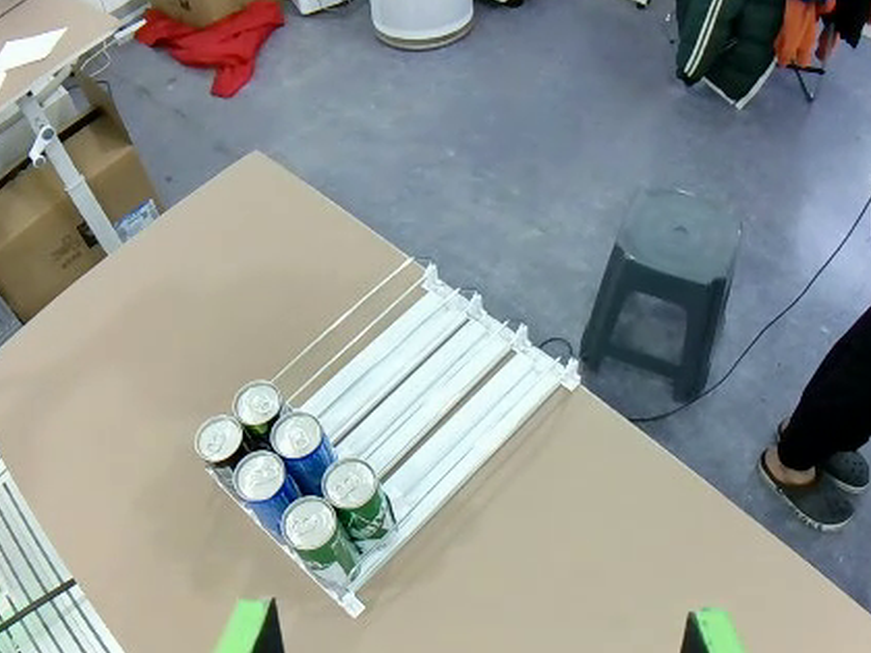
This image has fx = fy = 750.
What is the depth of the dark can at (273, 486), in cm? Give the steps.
Physical size ≈ 4.8 cm
Endpoints: (251, 508), (288, 474)
Size in the image = √((288 - 251)² + (508 - 474)²) = 50 px
Distance from the camera = focal length × physical size / size in the image = 750 × 4.8 / 50 = 72.0 cm
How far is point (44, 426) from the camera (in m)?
0.897
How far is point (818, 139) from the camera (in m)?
2.310
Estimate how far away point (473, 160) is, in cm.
230.5
